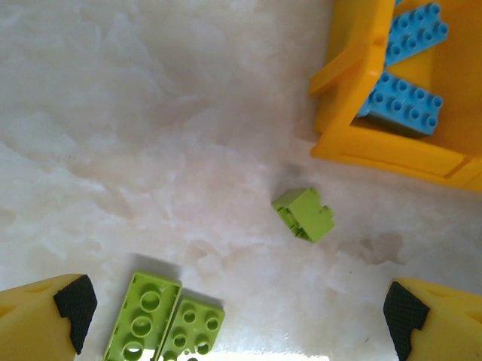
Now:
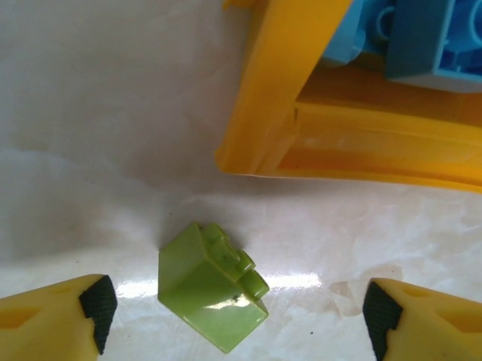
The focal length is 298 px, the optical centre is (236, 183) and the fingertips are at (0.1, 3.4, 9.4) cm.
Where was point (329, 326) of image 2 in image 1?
[360, 270]
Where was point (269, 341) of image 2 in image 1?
[325, 272]
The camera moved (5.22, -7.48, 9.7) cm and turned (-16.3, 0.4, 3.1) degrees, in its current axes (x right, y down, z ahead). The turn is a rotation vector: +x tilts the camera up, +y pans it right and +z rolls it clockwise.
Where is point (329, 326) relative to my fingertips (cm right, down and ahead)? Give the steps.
In image 1: (360, 270)
Lens distortion: small
With the camera's turn undone = (360, 270) rotated by (16.3, -0.4, -3.1) degrees = (355, 176)
Shift in y = 176 - 326 = -150 px
Pixels from centre = 176 - 183 = -7 px
Depth = (focal length * move down - pixels from centre * move ahead) / shift = (298 * (-7.48) - (-7) * 9.7) / (-150) = (-2229.04 - (-67.9)) / (-150) = -2161.14 / (-150) = 14.4 cm
Right of the camera = (x - centre x) * depth / focal length = (329 - 236) * 14.4 / 298 = 4.5 cm
Down from the camera = (y - centre y) * depth / focal length = (326 - 183) * 14.4 / 298 = 6.9 cm
From the fingertips = (right, down, depth) - fingertips = (4.5, 6.9, 14.4) - (0.1, 3.4, 9.4) = (4.4, 3.5, 5.0) cm
Between the fingers? no
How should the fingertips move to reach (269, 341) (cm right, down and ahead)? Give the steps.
In image 1: (325, 272)
Lens distortion: small
With the camera's turn undone = (325, 272) rotated by (16.3, -0.4, -3.1) degrees = (321, 180)
Shift in y = 180 - 341 = -161 px
Pixels from centre = 180 - 183 = -3 px
Depth = (focal length * move down - pixels from centre * move ahead) / shift = (298 * (-7.48) - (-3) * 9.7) / (-161) = (-2229.04 - (-29.1)) / (-161) = -2199.94 / (-161) = 13.7 cm
Right of the camera = (x - centre x) * depth / focal length = (269 - 236) * 13.7 / 298 = 1.5 cm
Down from the camera = (y - centre y) * depth / focal length = (341 - 183) * 13.7 / 298 = 7.3 cm
From the fingertips = (right, down, depth) - fingertips = (1.5, 7.3, 13.7) - (0.1, 3.4, 9.4) = (1.4, 3.9, 4.3) cm
Between the fingers? no
